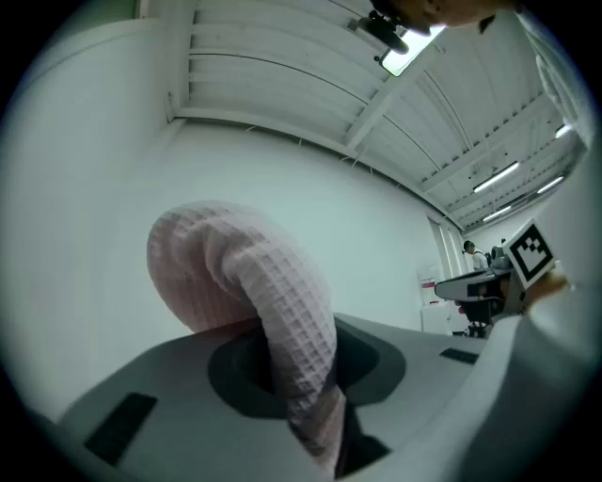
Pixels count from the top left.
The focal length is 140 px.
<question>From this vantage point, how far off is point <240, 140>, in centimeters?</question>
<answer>Approximately 117.9 centimeters.</answer>
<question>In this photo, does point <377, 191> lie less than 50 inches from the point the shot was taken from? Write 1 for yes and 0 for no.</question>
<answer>0</answer>
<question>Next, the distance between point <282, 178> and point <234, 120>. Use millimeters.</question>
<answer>Approximately 858 millimeters.</answer>
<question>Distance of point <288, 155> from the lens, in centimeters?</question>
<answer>Approximately 132.8 centimeters.</answer>
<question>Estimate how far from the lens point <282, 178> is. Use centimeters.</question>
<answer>Approximately 118.3 centimeters.</answer>
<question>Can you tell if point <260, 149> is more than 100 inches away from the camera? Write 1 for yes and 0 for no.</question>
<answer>0</answer>
